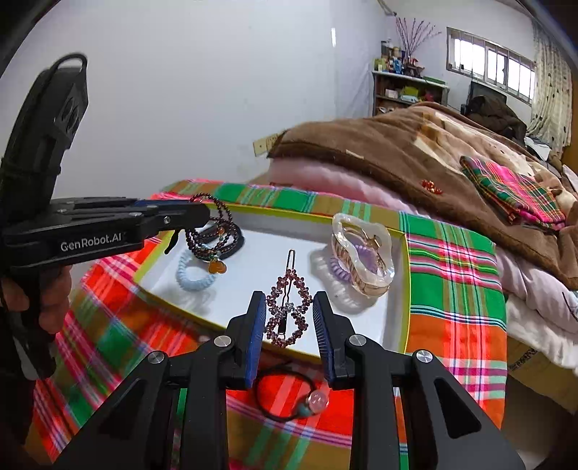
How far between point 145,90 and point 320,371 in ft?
3.239

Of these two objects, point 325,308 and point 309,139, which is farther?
point 309,139

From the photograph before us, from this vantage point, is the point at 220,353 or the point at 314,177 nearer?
the point at 220,353

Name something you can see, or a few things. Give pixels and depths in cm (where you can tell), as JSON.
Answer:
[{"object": "plaid cloth", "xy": [455, 282], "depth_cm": 20.3}, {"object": "shallow yellow-rimmed white box", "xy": [405, 274], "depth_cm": 19.4}, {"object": "pale blue spiral tie", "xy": [193, 274]}, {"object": "rhinestone hair clip", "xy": [288, 311]}, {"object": "purple spiral tie", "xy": [337, 270]}, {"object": "pink bead", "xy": [317, 401], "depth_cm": 13.6}]

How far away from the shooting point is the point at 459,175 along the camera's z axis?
44.1 centimetres

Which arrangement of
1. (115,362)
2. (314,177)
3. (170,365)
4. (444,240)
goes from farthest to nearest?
(314,177) → (444,240) → (115,362) → (170,365)

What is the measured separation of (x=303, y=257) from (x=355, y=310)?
3.35 inches

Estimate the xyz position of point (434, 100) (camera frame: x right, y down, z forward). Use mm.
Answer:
(1352, -1309, 1395)

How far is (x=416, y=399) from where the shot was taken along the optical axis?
4.8 cm

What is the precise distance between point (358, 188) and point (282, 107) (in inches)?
39.85

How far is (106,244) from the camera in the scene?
0.078 metres

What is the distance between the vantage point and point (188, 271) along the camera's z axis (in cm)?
25.3

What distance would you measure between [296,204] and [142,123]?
30.73 inches

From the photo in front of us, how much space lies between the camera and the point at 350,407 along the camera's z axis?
137 mm

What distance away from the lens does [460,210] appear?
0.325m

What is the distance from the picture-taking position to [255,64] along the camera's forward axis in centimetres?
84.6

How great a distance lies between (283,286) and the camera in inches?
5.17

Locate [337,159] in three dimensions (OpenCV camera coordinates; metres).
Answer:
(0.100, -0.165, 0.411)
